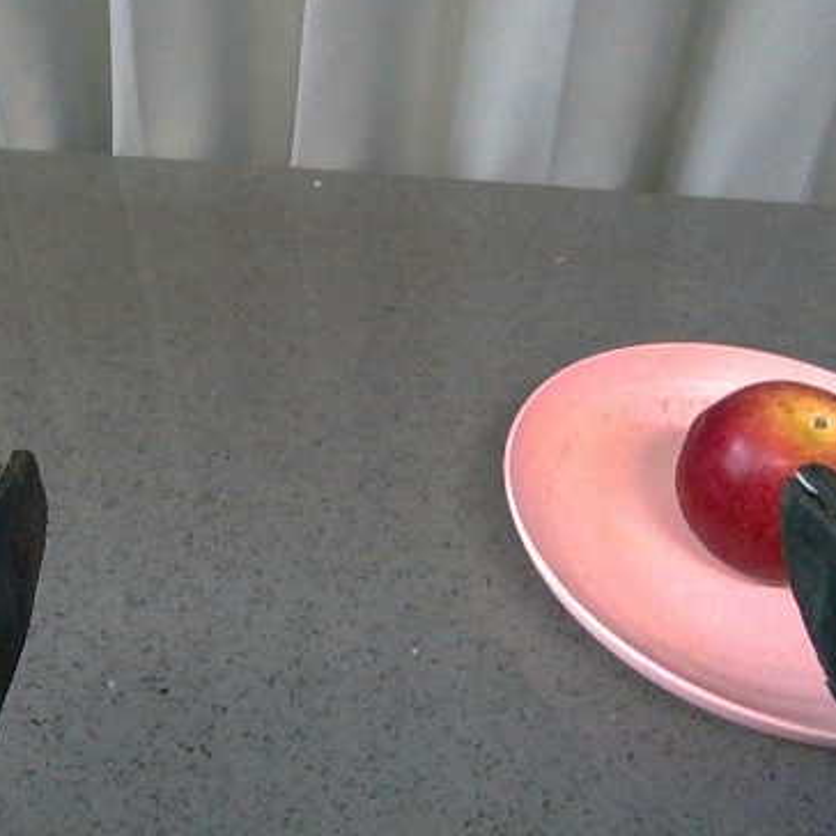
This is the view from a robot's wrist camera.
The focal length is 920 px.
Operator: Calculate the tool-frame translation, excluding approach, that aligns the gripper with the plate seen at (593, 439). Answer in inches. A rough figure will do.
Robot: Shift 5 inches to the right and 9 inches down.
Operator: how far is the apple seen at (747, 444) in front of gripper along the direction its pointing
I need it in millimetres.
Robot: About 205 millimetres.
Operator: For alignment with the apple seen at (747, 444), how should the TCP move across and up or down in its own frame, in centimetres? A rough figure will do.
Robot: To center the apple seen at (747, 444) on the tool axis, the gripper moves 16 centimetres to the right and 16 centimetres down.
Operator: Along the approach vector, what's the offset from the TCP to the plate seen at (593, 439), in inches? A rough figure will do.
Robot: Approx. 11 inches.
